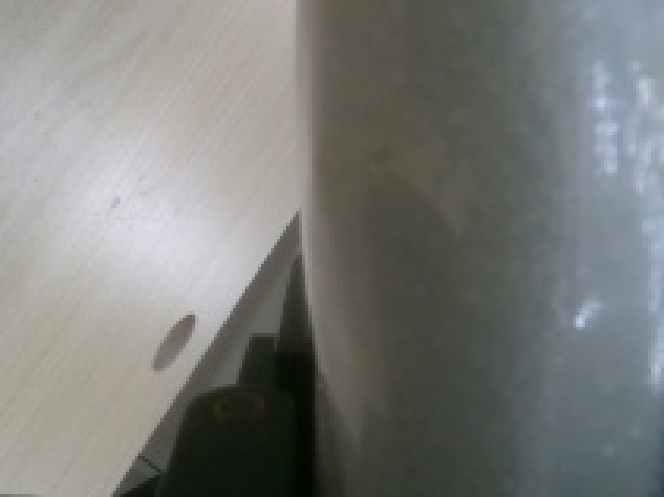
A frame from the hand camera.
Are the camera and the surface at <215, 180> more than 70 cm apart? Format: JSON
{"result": false}
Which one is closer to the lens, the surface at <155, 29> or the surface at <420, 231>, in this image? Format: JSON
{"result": "surface at <420, 231>"}
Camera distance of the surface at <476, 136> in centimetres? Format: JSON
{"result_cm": 5.6}
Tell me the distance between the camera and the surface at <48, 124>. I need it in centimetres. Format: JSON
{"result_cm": 27.0}
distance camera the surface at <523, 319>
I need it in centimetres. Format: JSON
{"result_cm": 5.7}
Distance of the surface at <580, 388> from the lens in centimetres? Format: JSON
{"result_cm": 5.8}
